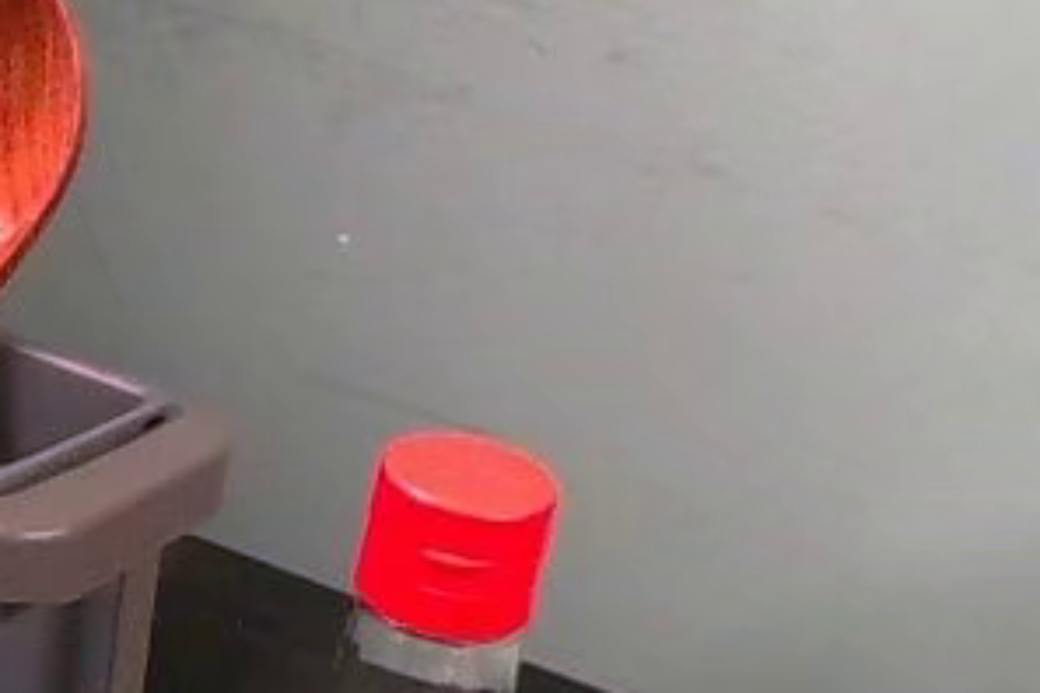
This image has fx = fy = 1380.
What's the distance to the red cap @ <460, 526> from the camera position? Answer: 8 inches
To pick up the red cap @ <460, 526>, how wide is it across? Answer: 1 inch
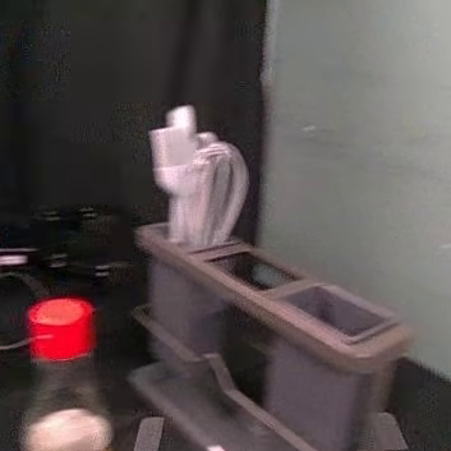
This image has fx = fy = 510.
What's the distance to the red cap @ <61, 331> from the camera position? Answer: 10 inches
